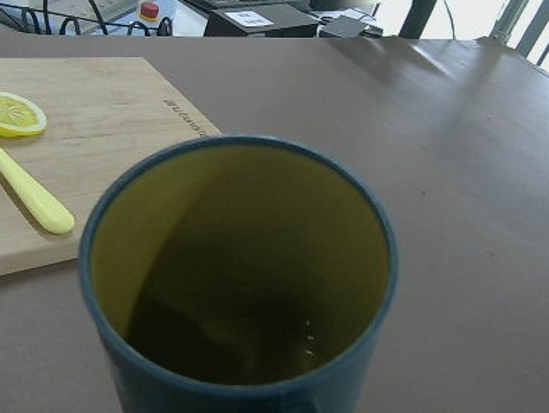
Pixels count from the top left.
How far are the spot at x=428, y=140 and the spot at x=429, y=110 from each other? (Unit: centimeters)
10.8 cm
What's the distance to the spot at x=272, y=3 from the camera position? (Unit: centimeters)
130.1 cm
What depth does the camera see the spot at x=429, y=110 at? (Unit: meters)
0.901 m
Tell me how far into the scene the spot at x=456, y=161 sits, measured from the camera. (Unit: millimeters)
786 mm
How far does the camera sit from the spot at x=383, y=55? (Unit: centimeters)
103.8 cm
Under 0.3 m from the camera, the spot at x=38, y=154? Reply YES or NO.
NO
